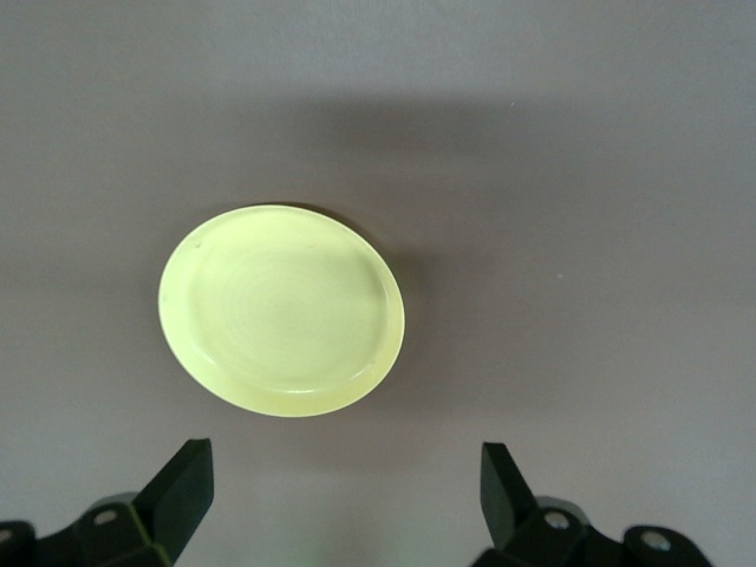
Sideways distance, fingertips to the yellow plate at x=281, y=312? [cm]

Close to 6.6 cm left.

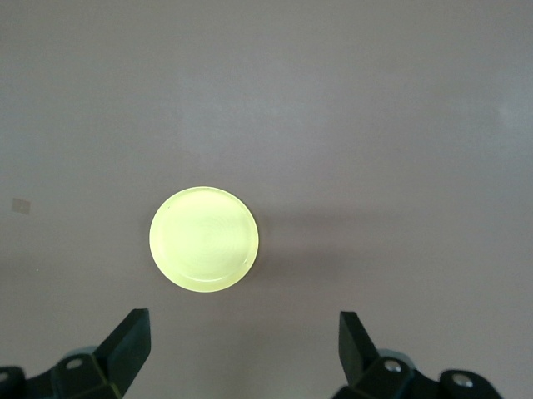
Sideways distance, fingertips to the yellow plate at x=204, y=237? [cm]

Close to 9.8 cm left.

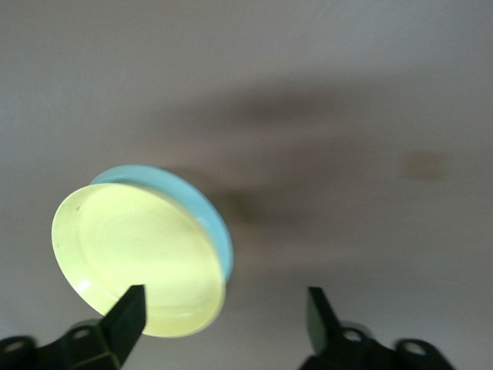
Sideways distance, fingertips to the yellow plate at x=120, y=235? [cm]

Close to 11.3 cm left.

